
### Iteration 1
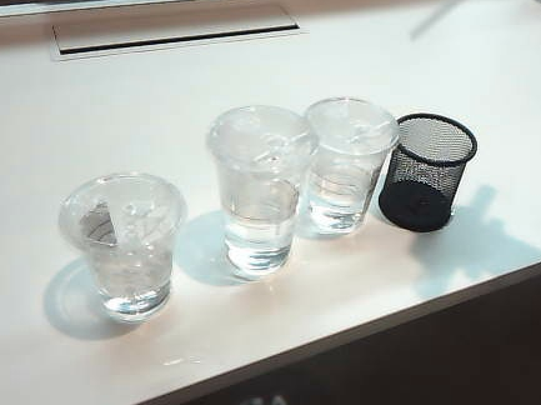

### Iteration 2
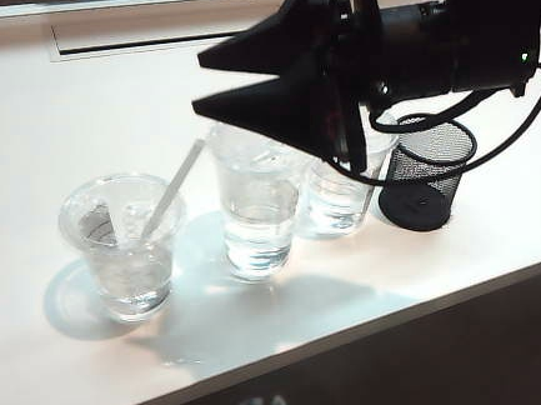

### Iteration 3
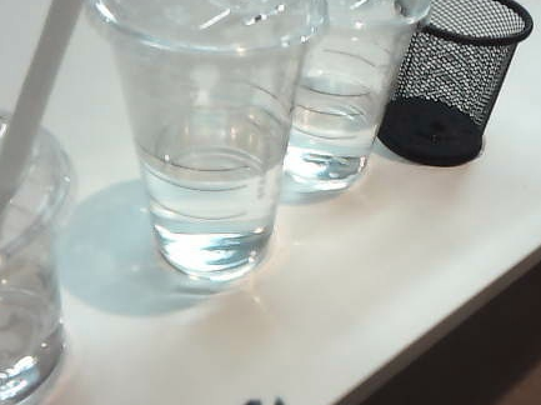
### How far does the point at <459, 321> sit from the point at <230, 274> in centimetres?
13.5

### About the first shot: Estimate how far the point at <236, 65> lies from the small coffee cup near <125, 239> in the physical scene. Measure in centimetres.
46.5

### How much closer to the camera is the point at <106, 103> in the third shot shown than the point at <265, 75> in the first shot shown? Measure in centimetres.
41.5

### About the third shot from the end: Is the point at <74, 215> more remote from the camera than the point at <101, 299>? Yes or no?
no

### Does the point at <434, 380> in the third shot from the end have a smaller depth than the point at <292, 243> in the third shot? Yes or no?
no

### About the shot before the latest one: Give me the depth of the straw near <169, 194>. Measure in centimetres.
46.3

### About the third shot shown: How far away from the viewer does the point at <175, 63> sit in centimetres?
20.9

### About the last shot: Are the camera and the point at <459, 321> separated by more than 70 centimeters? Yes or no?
no

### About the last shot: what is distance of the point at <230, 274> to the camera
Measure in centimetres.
31.0

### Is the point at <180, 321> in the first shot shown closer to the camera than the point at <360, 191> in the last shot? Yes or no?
no

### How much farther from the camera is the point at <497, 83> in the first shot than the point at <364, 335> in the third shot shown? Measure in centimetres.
57.3

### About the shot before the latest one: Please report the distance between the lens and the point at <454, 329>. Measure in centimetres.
138.3

